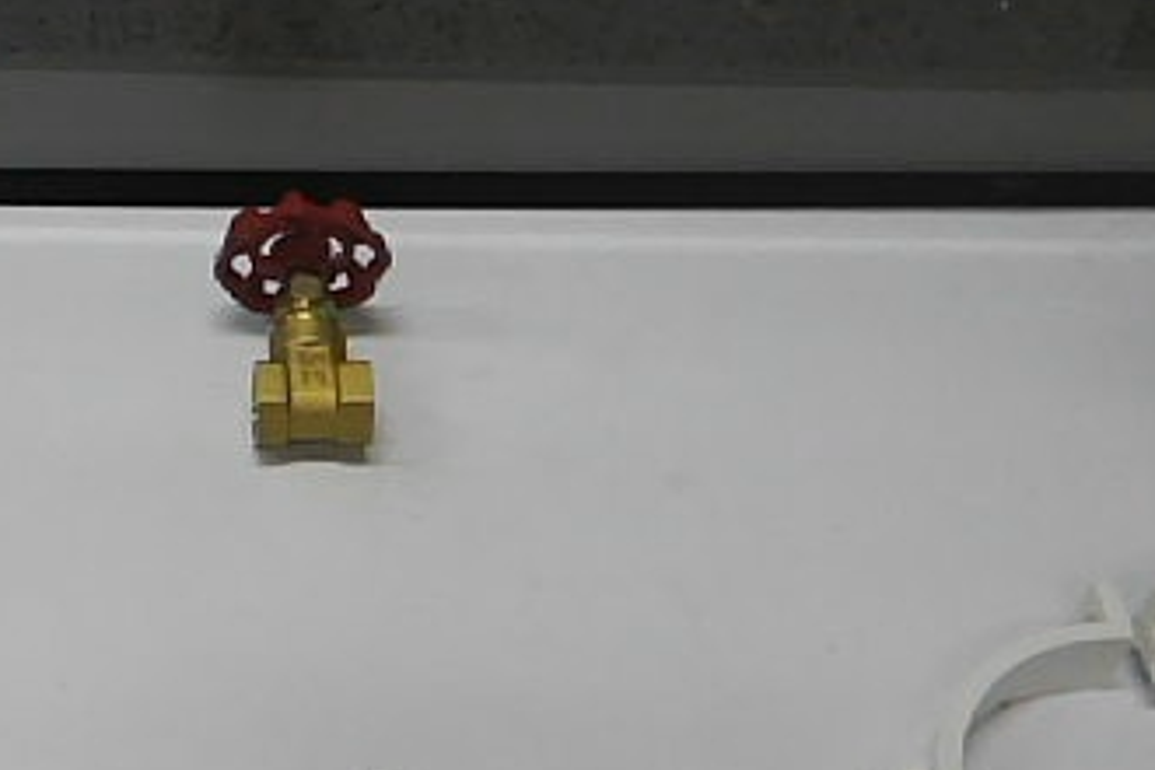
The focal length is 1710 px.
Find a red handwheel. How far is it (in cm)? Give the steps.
Pixel: (288, 239)
Opposite edges: (217, 257), (384, 243)
Apparent size = sqrt((384 - 217)^2 + (257 - 243)^2) = 168 px
True size: about 5.1 cm
Depth = focal length * true size / apparent size = 1710 * 5.1 / 168 = 51.9 cm
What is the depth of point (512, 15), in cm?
53.5
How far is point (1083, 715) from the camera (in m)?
0.44
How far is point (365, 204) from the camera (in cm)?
58.8
